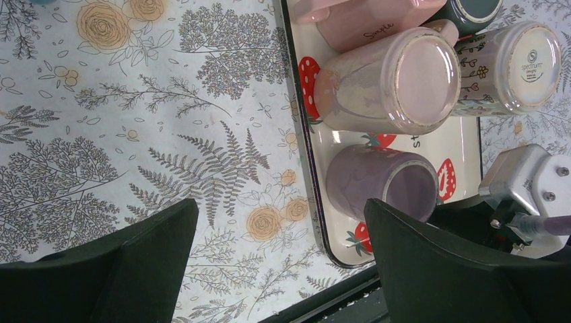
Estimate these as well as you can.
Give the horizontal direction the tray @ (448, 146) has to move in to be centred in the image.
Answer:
Left
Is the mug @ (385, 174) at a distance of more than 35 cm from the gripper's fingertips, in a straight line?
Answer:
No
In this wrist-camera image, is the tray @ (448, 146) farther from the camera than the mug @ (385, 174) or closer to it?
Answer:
Farther
